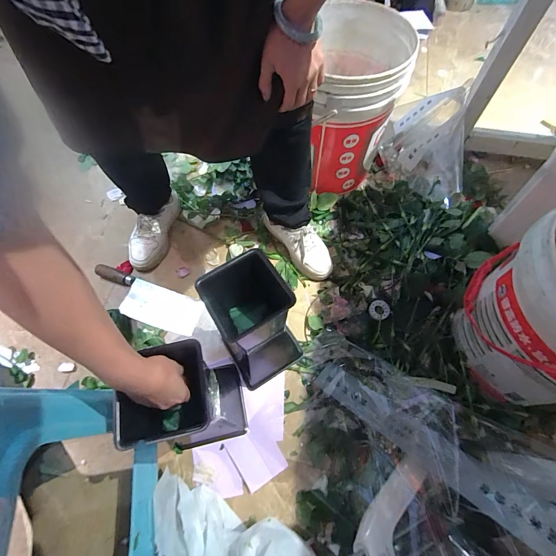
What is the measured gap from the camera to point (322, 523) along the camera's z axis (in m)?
0.57

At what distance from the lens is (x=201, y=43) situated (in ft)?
1.54

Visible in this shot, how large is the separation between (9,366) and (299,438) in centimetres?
67.3

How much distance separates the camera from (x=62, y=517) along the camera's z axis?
0.57 meters

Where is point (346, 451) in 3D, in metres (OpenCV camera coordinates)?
(0.139, 0.351, 0.614)

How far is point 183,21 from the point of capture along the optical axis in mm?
456

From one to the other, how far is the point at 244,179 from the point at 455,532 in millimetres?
899

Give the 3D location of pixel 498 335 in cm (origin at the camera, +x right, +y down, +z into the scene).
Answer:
(38.8, 10.1, 53.5)

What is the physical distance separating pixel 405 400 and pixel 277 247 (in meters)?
0.47

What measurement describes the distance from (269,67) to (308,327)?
526mm

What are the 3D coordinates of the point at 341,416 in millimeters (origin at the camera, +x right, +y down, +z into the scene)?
(129, 284, 622)

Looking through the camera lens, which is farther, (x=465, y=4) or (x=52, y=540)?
(x=465, y=4)

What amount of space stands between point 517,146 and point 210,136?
0.93 metres

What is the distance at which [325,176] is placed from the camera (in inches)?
32.26

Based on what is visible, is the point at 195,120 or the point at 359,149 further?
the point at 359,149

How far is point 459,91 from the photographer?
0.78m

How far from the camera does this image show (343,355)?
681mm

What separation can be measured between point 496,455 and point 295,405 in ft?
1.17

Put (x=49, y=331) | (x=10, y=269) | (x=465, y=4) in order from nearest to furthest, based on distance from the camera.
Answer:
1. (x=10, y=269)
2. (x=49, y=331)
3. (x=465, y=4)

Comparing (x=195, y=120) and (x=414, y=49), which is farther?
(x=414, y=49)

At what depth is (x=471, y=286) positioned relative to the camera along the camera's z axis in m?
0.60

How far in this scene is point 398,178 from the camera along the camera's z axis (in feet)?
2.94

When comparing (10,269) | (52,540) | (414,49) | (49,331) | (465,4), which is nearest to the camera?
(10,269)
